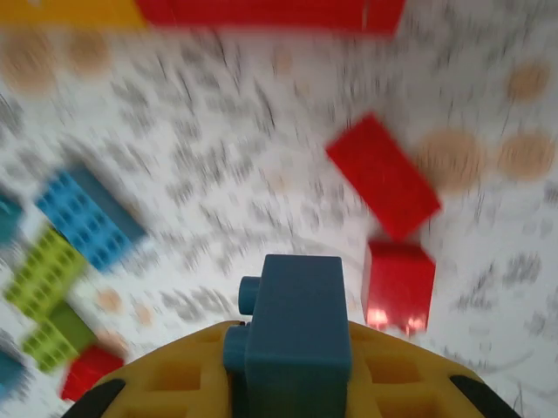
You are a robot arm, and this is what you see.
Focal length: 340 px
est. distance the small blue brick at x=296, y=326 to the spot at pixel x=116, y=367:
225 mm
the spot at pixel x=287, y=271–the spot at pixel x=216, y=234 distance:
139 mm
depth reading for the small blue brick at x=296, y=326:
68 mm
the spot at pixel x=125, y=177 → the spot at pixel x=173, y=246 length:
53 mm
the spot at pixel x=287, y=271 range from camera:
83 mm
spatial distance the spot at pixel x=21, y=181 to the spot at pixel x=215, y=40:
162 mm
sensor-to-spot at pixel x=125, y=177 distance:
216 mm
